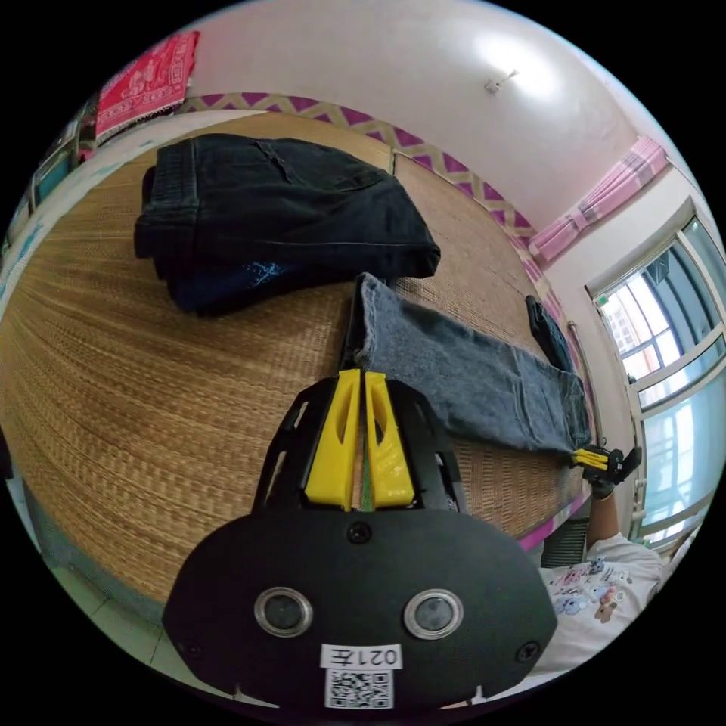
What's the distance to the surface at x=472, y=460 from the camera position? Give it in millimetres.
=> 313mm
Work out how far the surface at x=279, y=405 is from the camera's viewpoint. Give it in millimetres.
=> 211mm
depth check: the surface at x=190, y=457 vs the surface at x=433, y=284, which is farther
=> the surface at x=433, y=284
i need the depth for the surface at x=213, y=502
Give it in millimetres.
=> 145mm
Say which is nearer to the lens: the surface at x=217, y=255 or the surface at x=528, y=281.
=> the surface at x=217, y=255
